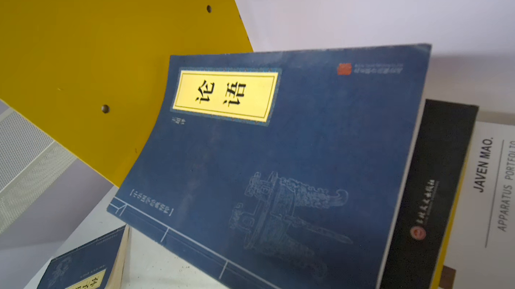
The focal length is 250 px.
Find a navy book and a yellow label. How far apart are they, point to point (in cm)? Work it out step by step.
Navy book: at (264, 182), depth ≈ 13.6 cm
Yellow label: at (235, 95), depth ≈ 16.6 cm
Offset across the image ≈ 5.7 cm
Depth offset = 16.6 - 13.6 = 3.0 cm
Straight-line distance = √(offset across the image² + depth offset²) = √(5.7² + 3.0²) = 6.4 cm
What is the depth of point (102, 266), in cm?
43.6
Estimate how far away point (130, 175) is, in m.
0.191
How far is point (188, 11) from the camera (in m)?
0.210
